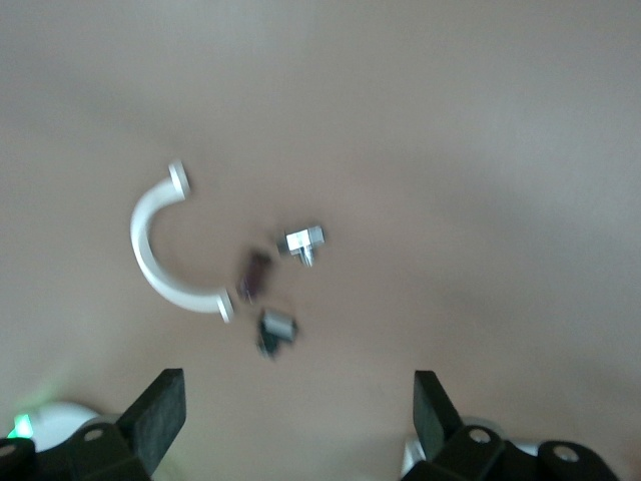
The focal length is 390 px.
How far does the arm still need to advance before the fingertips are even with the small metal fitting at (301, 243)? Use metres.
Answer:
0.310 metres
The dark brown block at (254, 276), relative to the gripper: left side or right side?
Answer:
left
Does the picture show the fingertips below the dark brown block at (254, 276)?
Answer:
yes
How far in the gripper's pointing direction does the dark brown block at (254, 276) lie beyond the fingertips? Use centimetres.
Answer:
32.2 centimetres
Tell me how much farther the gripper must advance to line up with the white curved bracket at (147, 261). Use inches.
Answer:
13.0 inches
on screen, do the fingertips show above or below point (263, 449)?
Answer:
above
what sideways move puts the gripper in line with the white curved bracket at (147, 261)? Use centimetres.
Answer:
left 21.4 centimetres
